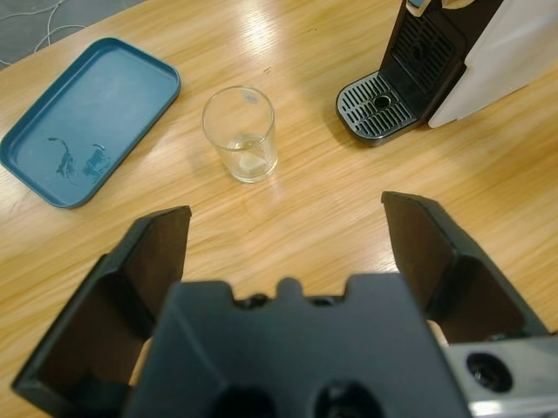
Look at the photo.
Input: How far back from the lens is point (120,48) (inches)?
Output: 15.0 in
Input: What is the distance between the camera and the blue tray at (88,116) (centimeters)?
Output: 35.7 cm
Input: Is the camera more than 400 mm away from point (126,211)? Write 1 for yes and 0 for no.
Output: 0
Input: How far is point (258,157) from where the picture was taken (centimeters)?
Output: 27.2 cm
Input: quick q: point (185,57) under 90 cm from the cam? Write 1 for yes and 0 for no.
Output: 1
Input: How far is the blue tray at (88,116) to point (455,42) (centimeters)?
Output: 44.3 cm
